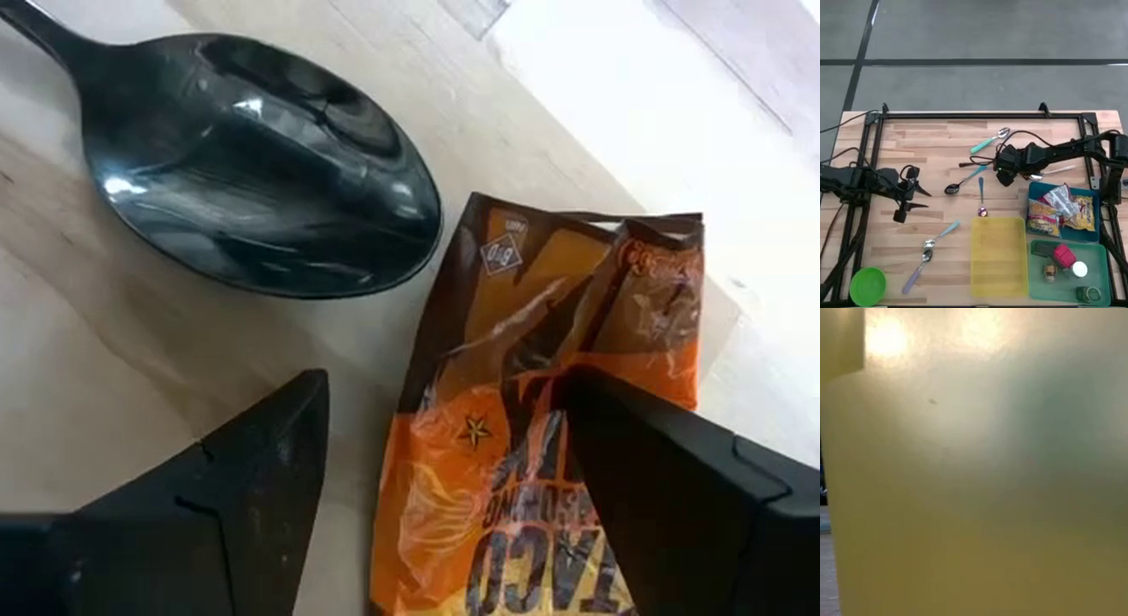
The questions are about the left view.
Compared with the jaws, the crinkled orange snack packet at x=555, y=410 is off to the right.
